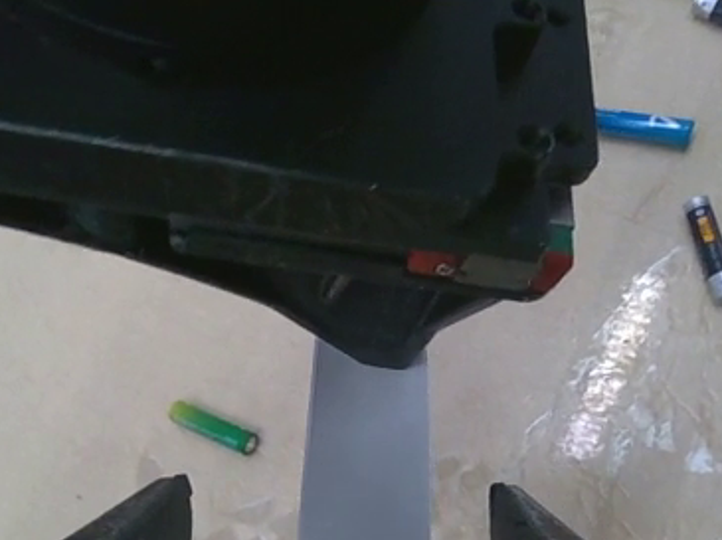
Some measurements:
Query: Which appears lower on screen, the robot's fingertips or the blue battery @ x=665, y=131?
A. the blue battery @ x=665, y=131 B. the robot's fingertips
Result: B
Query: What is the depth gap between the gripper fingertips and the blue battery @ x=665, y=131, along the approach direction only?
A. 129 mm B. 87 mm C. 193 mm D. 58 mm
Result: C
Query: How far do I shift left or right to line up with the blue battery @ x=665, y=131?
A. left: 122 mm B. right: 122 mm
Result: B
